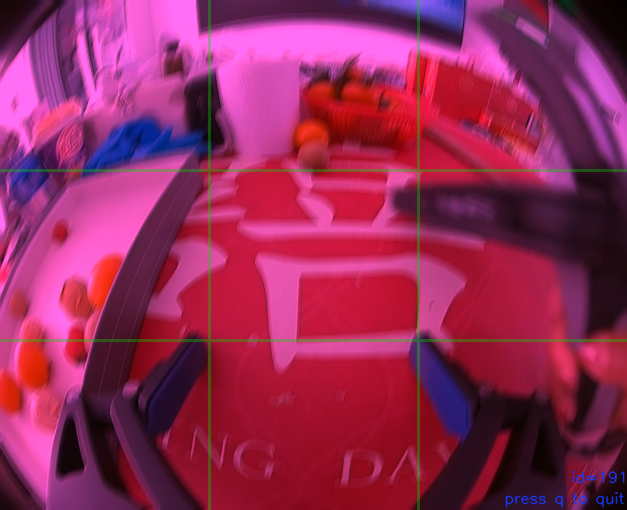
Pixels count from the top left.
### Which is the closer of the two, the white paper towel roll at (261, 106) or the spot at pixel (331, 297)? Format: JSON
{"estimate": "spot at pixel (331, 297)"}

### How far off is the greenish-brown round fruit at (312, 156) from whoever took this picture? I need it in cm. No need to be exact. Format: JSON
{"estimate_cm": 19}

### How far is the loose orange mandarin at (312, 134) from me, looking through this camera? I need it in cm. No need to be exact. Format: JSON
{"estimate_cm": 20}

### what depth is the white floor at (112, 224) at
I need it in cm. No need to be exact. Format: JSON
{"estimate_cm": 16}

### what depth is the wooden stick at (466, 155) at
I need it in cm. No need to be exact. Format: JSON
{"estimate_cm": 23}

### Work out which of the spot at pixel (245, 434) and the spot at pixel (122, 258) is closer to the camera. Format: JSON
{"estimate": "spot at pixel (245, 434)"}

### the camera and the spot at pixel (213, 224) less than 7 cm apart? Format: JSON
{"estimate": false}

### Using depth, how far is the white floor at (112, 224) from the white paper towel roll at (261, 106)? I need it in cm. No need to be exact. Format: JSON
{"estimate_cm": 17}

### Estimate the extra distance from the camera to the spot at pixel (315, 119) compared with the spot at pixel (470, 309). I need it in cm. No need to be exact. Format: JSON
{"estimate_cm": 11}

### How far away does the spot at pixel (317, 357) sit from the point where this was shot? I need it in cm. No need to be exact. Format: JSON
{"estimate_cm": 11}

